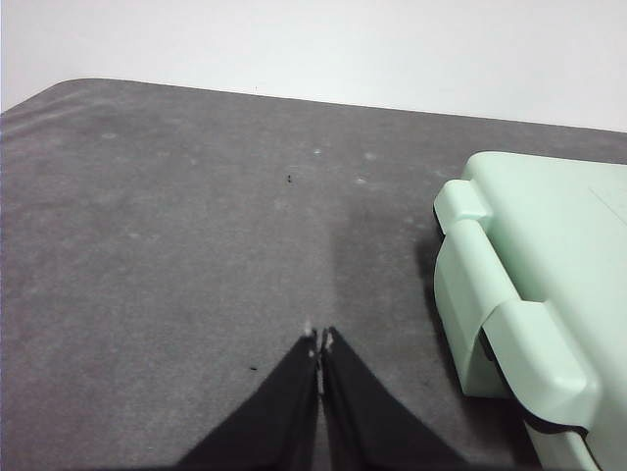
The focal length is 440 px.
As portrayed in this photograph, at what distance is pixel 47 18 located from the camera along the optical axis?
2.019ft

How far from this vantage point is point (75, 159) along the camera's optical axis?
0.441 meters

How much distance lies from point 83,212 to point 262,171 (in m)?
0.171

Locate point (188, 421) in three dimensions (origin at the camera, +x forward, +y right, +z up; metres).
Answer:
(0.223, -0.066, -0.093)

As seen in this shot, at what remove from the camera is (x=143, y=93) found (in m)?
0.630

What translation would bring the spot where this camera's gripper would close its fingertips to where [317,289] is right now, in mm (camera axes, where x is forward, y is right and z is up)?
(193, -3, -9)

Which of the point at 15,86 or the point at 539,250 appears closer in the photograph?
the point at 539,250

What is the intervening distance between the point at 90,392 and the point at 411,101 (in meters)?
0.593

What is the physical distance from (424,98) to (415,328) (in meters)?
0.479

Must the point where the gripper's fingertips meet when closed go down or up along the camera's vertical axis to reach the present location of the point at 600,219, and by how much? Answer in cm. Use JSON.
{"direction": "up", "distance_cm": 3.9}

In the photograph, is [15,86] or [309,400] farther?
[15,86]

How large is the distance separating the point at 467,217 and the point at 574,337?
0.107 metres

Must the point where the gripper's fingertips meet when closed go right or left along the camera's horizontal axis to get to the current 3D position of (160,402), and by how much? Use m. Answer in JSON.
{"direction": "left", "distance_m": 0.084}

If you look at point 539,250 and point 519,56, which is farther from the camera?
point 519,56

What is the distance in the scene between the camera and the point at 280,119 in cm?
60.1

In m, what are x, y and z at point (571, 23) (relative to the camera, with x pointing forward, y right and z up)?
(0.617, 0.347, 0.295)

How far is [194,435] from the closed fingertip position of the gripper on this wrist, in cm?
13.2

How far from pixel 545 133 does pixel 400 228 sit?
1.301 feet

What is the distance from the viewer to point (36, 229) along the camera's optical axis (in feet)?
1.118

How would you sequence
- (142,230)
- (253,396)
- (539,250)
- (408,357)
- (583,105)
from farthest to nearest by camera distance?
(583,105) > (142,230) > (408,357) > (539,250) > (253,396)

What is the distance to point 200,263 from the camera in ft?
1.071

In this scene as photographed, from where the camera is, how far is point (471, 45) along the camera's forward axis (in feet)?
2.087

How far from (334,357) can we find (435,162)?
0.465 meters

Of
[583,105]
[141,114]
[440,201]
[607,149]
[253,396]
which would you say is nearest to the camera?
[253,396]

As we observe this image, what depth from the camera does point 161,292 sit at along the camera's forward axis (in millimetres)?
297

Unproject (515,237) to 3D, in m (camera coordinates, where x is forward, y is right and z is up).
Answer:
(0.245, 0.107, -0.001)

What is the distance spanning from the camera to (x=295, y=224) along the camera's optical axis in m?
0.385
